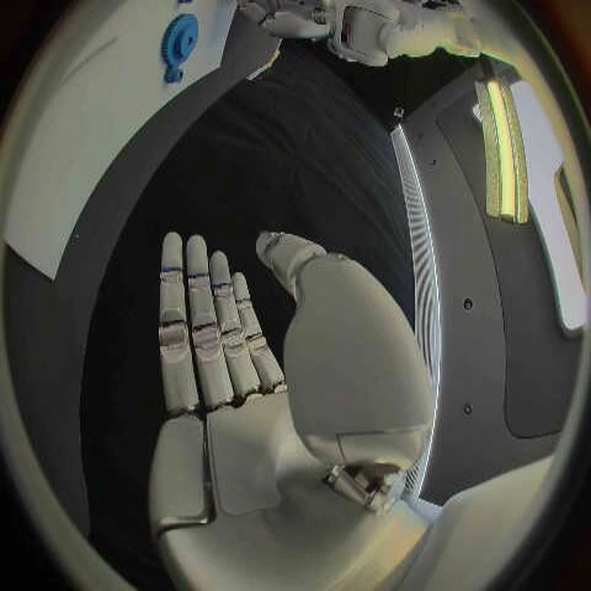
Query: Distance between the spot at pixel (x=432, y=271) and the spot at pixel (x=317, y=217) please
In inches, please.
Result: approx. 47.4 inches
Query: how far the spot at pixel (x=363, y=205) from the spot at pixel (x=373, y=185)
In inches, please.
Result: approx. 11.9 inches
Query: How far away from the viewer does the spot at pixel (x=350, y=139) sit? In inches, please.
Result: approx. 45.1 inches
